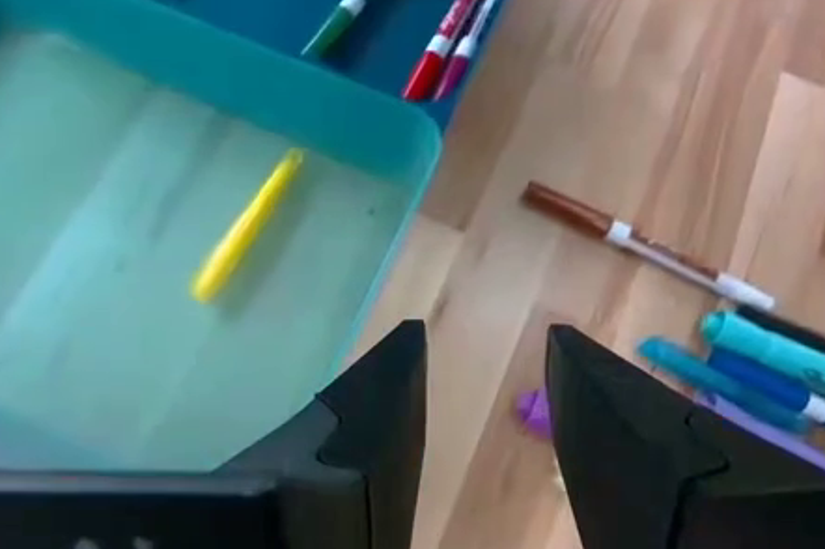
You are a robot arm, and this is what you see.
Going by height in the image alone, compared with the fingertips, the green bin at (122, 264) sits higher.
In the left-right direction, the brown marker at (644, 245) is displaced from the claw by 4 in right.
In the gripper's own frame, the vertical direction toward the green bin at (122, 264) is down.
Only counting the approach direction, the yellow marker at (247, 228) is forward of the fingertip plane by 7 in.
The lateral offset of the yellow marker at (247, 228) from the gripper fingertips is 4 in left.
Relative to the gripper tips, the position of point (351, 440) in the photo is lower.
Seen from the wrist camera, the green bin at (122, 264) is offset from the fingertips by 6 in left.
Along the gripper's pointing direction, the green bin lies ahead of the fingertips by 7 in.
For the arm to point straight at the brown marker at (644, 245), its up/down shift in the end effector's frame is 2 in down.
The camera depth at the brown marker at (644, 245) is 12 in.
